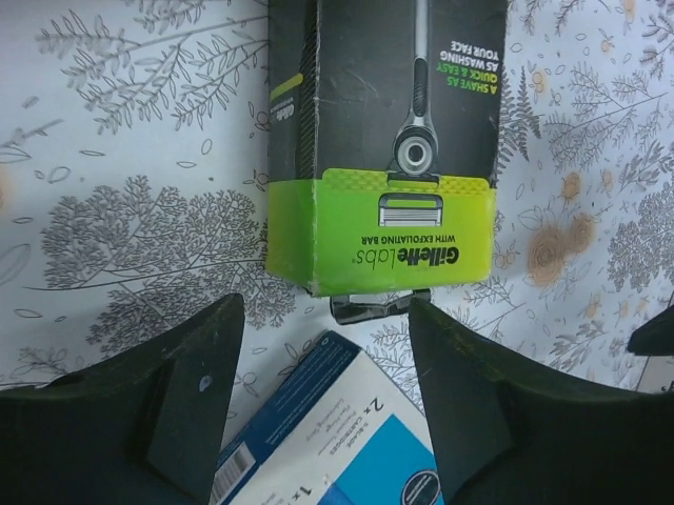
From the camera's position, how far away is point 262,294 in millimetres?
207

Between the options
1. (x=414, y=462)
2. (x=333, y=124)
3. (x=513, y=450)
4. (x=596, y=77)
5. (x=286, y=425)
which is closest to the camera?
(x=513, y=450)

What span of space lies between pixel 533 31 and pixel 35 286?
0.316m

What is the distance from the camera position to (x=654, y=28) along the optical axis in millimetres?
326

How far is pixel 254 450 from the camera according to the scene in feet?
0.605

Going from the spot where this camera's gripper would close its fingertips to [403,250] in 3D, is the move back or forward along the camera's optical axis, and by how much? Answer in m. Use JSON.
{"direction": "forward", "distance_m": 0.029}

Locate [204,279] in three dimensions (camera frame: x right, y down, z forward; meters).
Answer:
(-0.058, 0.011, 0.193)

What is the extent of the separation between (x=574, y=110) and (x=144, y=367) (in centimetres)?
32.8

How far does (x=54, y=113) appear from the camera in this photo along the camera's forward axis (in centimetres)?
15.9

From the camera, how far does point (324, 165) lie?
0.156m

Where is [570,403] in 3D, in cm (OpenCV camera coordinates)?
(3.1, 1.9, 5.3)

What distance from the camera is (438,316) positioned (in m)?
0.122

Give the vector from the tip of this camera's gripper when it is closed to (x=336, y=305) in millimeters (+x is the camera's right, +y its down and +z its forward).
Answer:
(5, 5, 40)

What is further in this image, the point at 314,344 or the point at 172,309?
the point at 314,344

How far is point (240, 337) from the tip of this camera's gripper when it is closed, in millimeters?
33

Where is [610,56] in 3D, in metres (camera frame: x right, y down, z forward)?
(0.211, -0.150, 0.306)

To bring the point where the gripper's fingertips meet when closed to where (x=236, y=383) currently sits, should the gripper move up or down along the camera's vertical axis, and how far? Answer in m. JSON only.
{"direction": "down", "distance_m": 0.046}

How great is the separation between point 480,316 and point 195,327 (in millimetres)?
219

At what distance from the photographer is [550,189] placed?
0.963 feet

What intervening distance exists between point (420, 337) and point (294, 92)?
0.339 ft

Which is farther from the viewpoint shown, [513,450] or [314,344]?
[314,344]

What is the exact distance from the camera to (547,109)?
282 millimetres

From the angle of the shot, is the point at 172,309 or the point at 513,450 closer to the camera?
the point at 513,450

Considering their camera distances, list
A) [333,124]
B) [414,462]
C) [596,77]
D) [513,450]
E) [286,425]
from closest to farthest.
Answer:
[513,450], [333,124], [286,425], [414,462], [596,77]

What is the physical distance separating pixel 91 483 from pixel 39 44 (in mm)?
165

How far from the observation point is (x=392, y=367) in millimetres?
249

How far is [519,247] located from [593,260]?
89 millimetres
